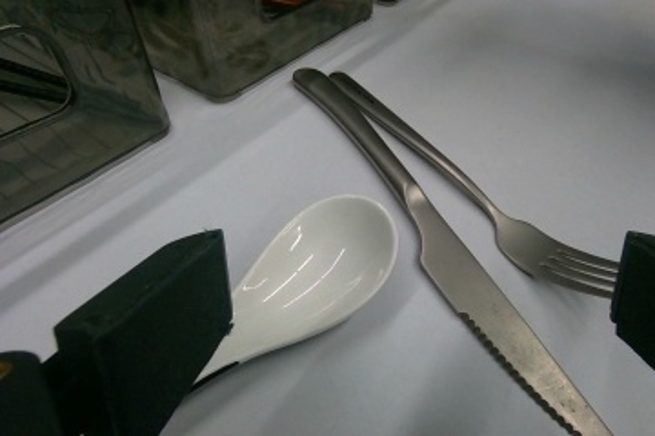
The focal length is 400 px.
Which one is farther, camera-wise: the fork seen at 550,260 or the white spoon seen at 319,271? The fork is more distant.
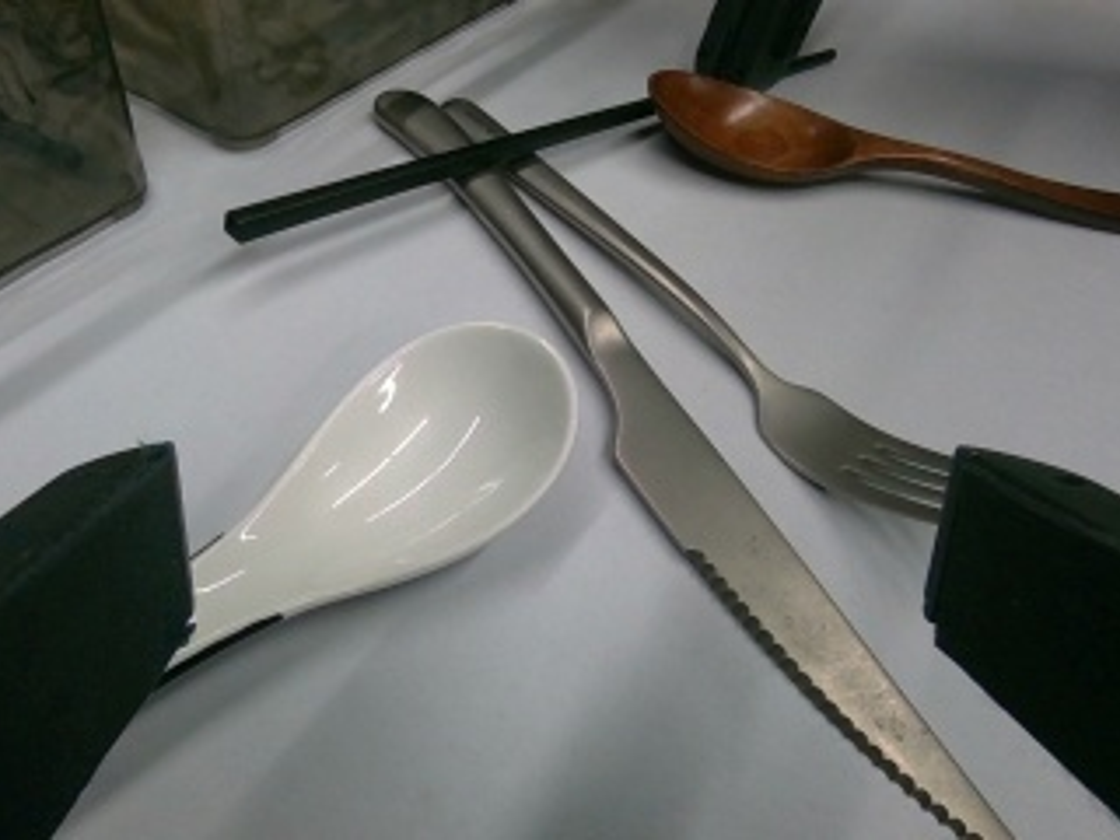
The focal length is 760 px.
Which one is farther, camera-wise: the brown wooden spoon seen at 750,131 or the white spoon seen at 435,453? The brown wooden spoon is more distant.
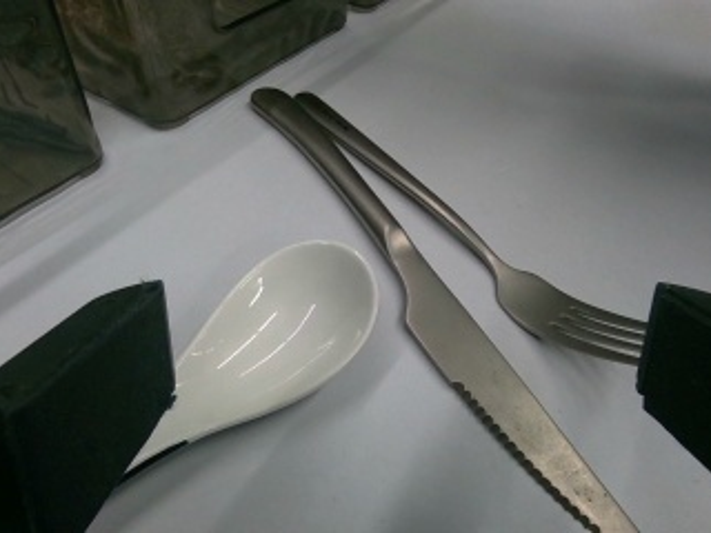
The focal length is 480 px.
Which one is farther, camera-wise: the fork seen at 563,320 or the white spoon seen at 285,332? The fork is more distant.
